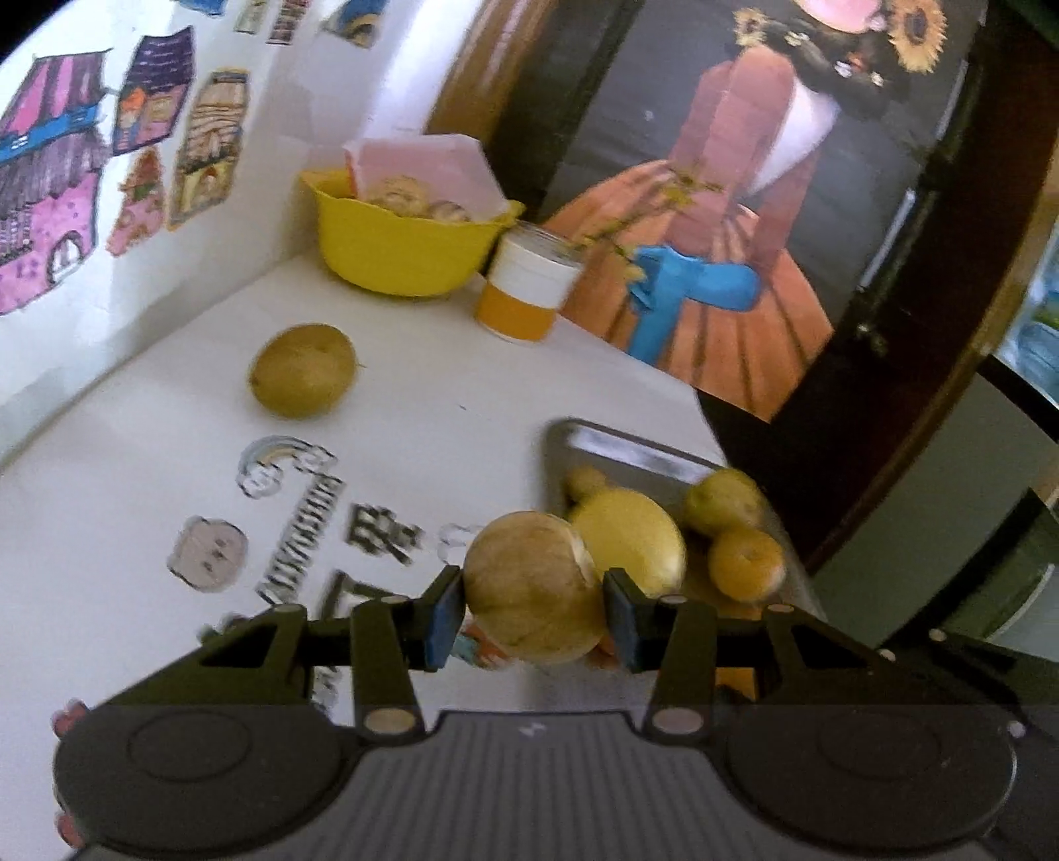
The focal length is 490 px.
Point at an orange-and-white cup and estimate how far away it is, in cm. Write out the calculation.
Pixel: (529, 285)
Edges: (490, 266), (562, 304)
Size in the image = sqrt((562 - 490)^2 + (304 - 266)^2) = 81 px
Actual size ≈ 8.0 cm
Distance from the camera = focal length * actual size / size in the image = 490 * 8.0 / 81 = 48.4 cm
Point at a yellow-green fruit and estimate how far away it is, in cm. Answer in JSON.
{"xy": [724, 501], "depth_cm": 30.8}
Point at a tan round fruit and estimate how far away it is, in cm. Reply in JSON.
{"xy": [529, 587], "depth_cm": 13.2}
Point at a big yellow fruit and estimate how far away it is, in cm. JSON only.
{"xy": [628, 540], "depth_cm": 23.6}
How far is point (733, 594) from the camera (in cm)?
28.2
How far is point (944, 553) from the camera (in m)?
0.567
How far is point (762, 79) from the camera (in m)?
0.560
